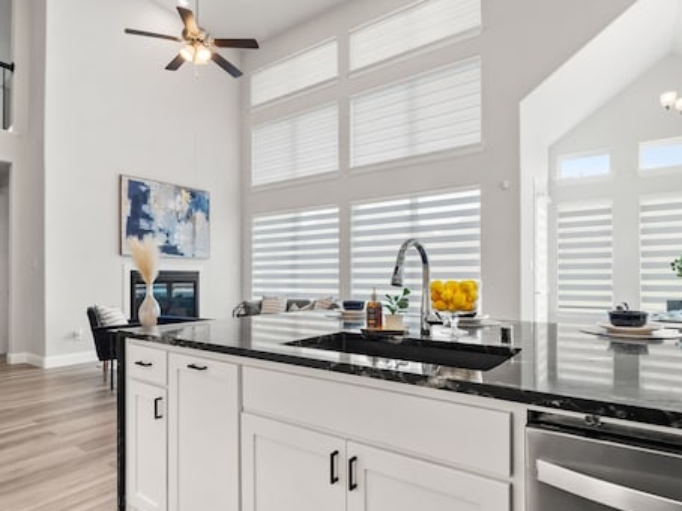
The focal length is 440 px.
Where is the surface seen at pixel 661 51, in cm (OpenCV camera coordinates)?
(431, -272, 590)

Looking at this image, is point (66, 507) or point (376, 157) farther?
point (376, 157)

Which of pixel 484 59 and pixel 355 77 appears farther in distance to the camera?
pixel 355 77

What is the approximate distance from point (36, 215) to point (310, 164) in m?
3.70

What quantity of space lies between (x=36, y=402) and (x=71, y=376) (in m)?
1.07

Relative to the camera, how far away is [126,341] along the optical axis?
1841mm

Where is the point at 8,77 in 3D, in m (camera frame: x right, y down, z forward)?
(-4.74, -2.53, 6.72)

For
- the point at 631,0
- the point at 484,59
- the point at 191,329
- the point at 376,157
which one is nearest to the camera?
the point at 191,329

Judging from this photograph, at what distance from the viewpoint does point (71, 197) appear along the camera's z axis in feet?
19.0

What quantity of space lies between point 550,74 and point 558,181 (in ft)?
7.96

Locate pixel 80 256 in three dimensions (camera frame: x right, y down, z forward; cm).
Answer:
(-332, 2, 586)

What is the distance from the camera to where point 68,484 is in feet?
7.50

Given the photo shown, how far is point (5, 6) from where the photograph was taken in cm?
695

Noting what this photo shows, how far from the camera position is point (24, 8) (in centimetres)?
601

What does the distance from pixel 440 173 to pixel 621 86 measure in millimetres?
3021

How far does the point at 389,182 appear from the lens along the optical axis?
20.4ft

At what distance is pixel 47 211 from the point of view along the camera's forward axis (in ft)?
18.3

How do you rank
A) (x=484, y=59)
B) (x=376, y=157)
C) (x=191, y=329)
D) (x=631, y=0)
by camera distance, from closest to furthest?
1. (x=191, y=329)
2. (x=631, y=0)
3. (x=484, y=59)
4. (x=376, y=157)

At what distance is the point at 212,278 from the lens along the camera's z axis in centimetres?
747

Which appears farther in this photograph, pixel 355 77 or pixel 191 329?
pixel 355 77

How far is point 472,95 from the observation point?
5517mm

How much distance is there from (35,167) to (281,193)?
330cm

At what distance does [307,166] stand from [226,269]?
226 cm
